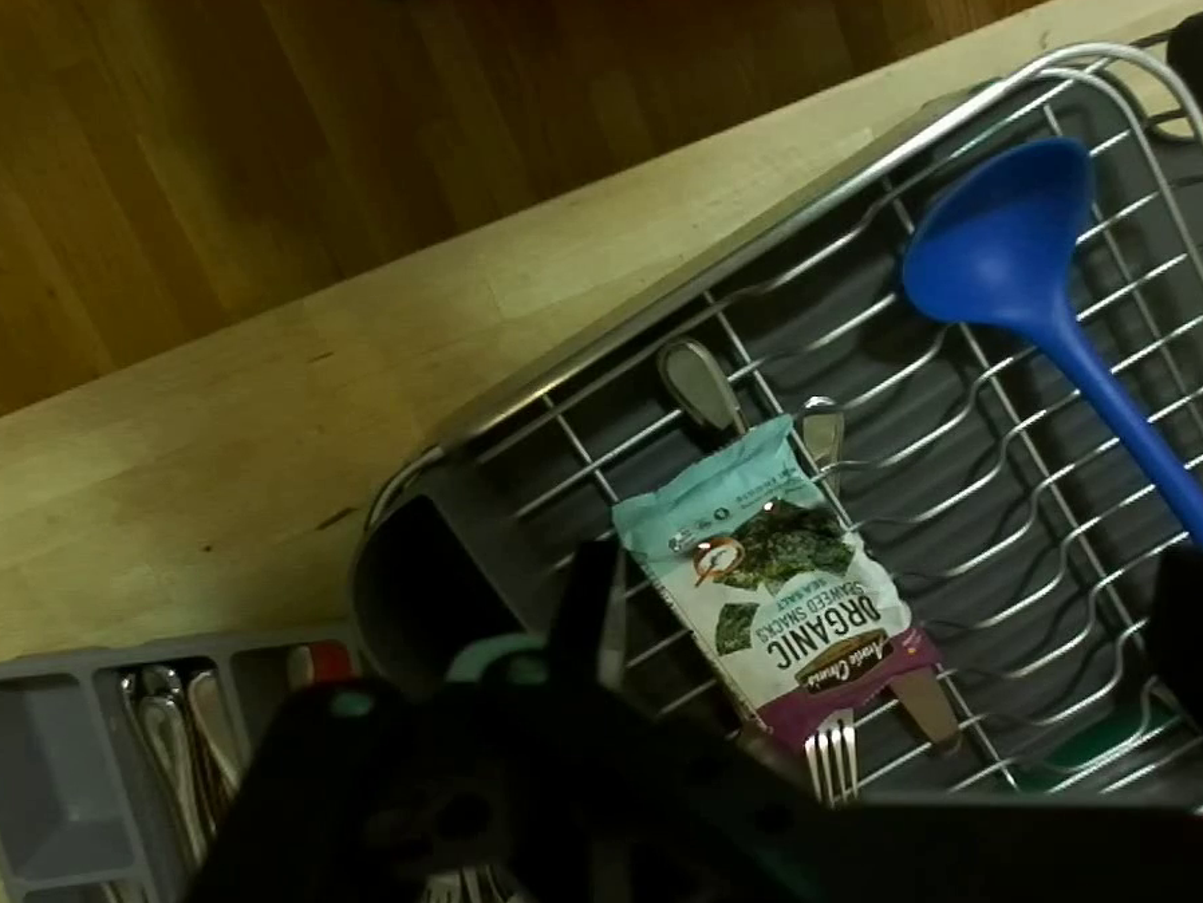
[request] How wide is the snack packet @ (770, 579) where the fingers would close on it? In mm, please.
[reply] Maybe 81 millimetres.
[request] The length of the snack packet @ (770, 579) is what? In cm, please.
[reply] Around 12.9 centimetres, longest side.
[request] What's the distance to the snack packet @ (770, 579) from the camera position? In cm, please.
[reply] Depth: 41.6 centimetres.
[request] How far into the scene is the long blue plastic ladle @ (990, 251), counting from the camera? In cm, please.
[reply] I'd estimate 42.0 centimetres.
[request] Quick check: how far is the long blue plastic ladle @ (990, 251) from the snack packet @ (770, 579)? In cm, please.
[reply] My estimate is 16.9 centimetres.
